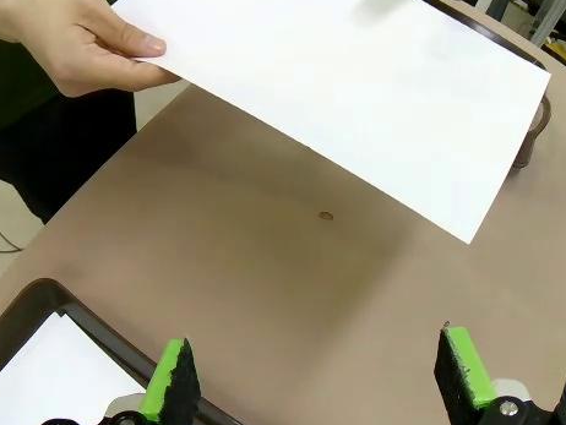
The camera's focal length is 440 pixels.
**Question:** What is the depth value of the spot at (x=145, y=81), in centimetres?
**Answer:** 27.5 centimetres

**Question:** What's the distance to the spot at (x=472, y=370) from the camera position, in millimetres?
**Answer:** 115 millimetres

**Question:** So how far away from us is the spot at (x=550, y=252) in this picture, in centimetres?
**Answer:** 51.2 centimetres

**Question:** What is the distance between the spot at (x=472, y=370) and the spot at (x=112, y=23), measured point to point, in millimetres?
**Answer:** 285 millimetres

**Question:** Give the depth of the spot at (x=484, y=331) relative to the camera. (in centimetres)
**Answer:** 44.8 centimetres

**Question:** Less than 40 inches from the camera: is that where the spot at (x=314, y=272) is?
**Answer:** yep

